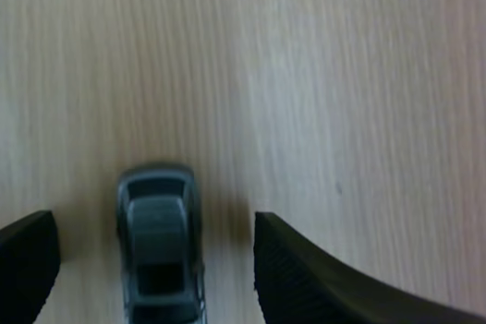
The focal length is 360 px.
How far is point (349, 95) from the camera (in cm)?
12.6
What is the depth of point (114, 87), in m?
0.12
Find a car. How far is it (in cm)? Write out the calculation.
Location: (158, 205)
Edge pixels: (122, 258), (202, 254)
Apparent span = √((202 - 122)² + (258 - 254)²) = 80 px
Physical span ≈ 2.2 cm
Distance from the camera = focal length · physical span / apparent span = 360 · 2.2 / 80 = 9.9 cm
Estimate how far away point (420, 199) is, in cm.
13.2
